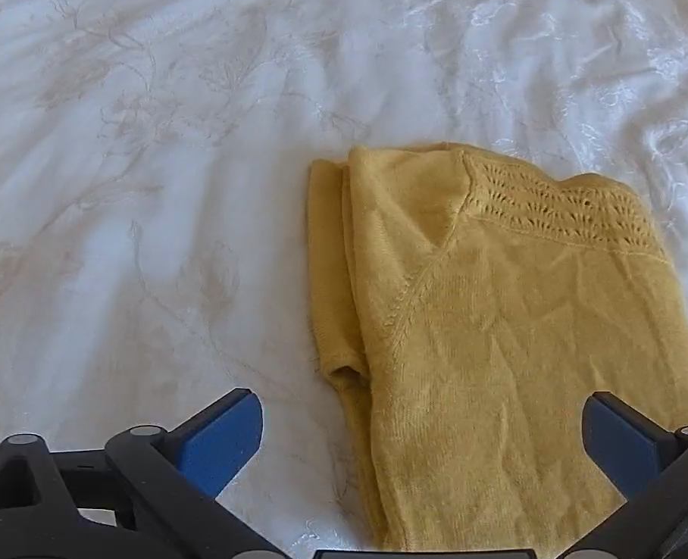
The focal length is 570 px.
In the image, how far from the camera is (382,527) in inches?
9.31

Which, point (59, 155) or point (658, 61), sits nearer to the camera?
point (59, 155)

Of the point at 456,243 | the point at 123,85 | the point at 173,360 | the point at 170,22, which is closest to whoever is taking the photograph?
the point at 173,360

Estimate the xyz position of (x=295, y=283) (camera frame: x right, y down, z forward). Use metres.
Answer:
(-0.026, 0.002, 0.303)

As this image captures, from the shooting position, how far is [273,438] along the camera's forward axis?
25.5 centimetres

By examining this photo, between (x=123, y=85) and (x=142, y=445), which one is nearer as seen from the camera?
(x=142, y=445)

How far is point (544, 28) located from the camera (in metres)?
0.468

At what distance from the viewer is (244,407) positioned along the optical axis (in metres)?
0.128

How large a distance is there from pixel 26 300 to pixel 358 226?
0.190m

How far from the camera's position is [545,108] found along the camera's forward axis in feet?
1.331

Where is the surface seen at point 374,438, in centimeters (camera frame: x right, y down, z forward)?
(1.3, 7.3, 25.2)

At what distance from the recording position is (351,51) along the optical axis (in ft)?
1.338

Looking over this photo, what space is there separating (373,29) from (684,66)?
13.30 inches

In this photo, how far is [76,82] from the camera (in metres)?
0.358

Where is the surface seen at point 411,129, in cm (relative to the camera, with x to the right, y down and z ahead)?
(4.4, -10.3, 37.3)

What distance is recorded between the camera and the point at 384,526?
23.7 cm

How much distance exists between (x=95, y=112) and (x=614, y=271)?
0.346 metres

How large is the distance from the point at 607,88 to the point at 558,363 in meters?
0.290

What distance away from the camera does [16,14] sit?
0.395 meters

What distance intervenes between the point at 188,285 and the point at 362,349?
98mm

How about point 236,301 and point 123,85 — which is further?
point 123,85

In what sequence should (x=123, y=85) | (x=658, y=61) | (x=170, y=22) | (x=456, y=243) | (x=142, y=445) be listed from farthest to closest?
(x=658, y=61) → (x=170, y=22) → (x=123, y=85) → (x=456, y=243) → (x=142, y=445)

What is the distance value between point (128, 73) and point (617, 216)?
0.349 meters
